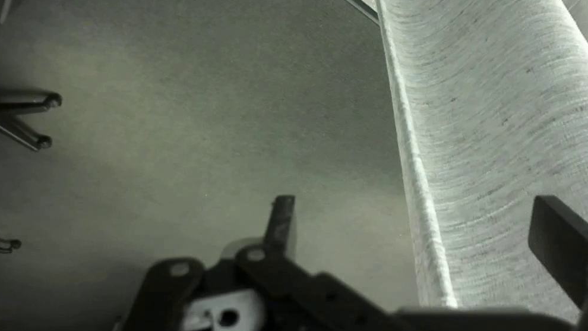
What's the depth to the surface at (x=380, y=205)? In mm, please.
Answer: ~2473 millimeters
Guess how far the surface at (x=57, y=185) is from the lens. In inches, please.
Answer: ~103.4 inches
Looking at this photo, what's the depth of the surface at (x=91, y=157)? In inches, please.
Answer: ~95.4 inches
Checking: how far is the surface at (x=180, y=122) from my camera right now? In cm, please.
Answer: ~218.3 centimeters
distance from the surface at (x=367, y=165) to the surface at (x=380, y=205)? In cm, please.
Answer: ~33.4 centimeters
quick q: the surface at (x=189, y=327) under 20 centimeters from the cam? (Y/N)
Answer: Y
